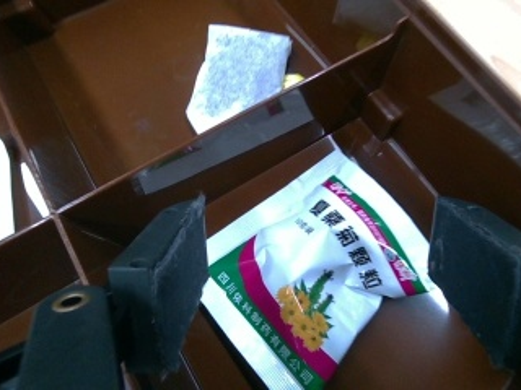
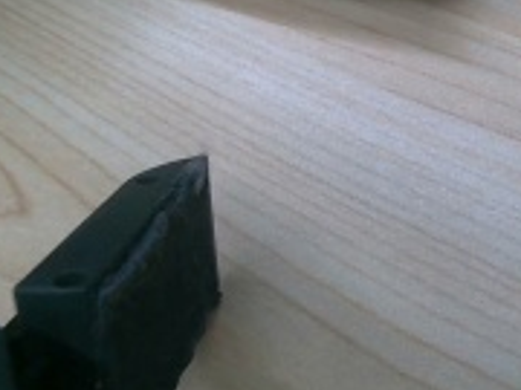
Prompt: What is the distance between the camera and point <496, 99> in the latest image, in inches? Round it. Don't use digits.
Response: five inches

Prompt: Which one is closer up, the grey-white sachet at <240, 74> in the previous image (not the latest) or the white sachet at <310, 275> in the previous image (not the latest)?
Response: the white sachet

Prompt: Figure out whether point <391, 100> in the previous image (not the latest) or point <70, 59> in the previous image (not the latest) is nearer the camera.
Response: point <391, 100> in the previous image (not the latest)

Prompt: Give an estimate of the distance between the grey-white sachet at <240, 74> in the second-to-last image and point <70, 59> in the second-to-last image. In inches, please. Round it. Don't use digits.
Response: three inches

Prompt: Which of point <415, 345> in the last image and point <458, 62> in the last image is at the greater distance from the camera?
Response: point <458, 62> in the last image

